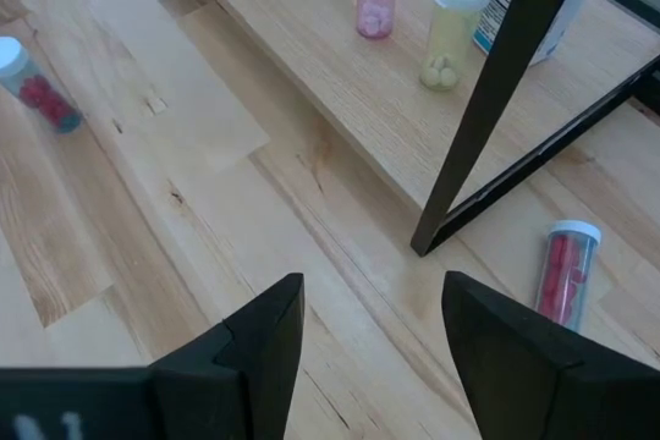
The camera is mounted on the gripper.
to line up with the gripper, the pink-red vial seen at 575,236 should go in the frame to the left.
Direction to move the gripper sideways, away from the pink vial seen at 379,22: left.
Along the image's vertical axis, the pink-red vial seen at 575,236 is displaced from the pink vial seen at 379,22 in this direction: down.
